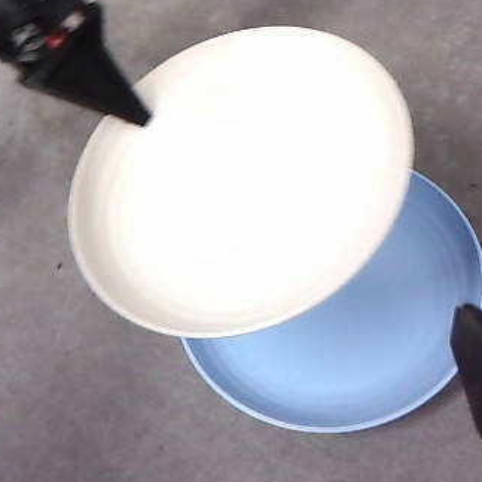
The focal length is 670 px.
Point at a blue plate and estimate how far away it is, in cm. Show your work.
Position in the image: (386, 363)
Opposite edges: (245, 412), (478, 247)
Span in pixels = sqrt((478 - 245)^2 + (412 - 247)^2) = 286 px
Actual span ≈ 17.5 cm
Depth = focal length * actual span / span in pixels = 670 * 17.5 / 286 = 41.0 cm
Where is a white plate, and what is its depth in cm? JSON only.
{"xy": [238, 177], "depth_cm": 39.0}
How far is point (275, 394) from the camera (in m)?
0.415
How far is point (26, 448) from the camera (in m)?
0.445
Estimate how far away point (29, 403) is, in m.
0.463
